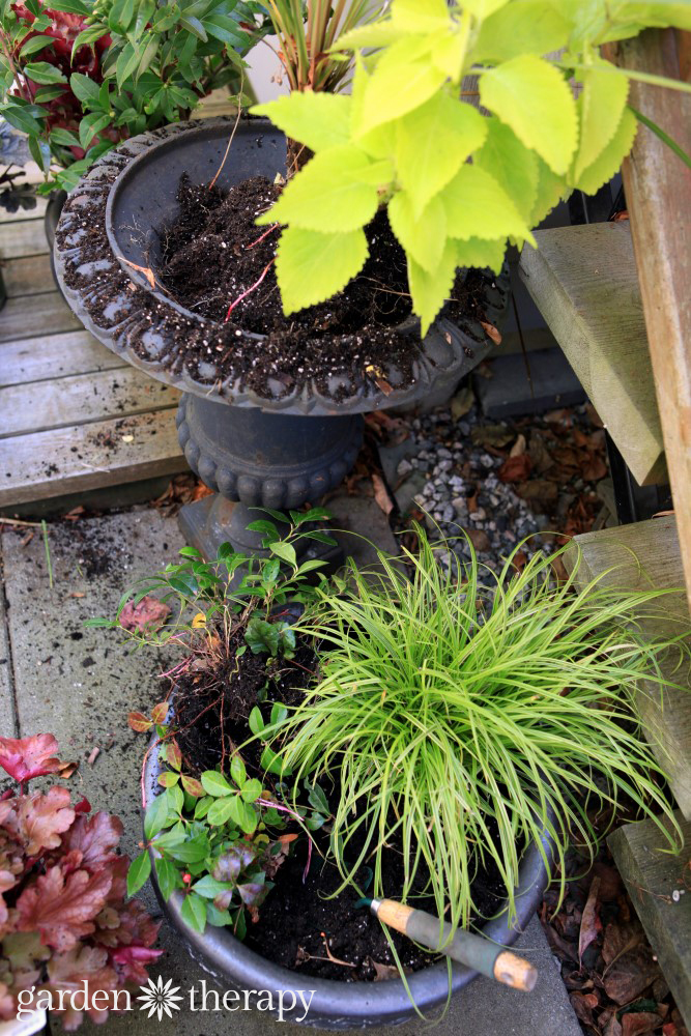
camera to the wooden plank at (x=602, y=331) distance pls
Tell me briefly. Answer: Close to 107.1 cm.
